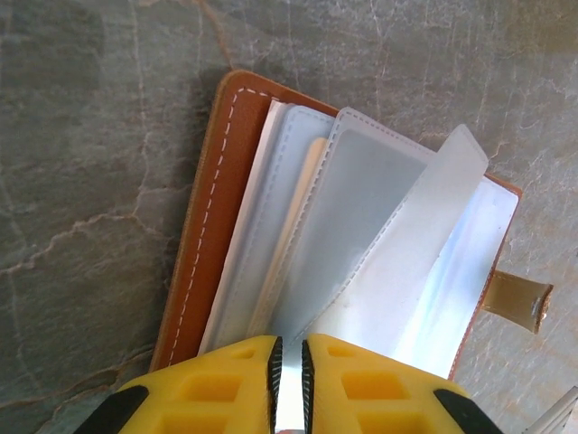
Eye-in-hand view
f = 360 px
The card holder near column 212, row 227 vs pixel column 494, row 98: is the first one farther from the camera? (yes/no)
No
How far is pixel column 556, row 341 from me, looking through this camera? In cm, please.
Roughly 35.0 centimetres.
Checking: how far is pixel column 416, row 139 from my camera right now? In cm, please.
Depth: 11.4 centimetres.
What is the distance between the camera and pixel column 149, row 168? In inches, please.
Roughly 2.7 inches.
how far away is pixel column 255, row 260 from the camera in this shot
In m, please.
Looks like 0.085 metres.
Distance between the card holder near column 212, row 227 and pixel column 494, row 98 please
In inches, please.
The distance is about 4.8 inches.
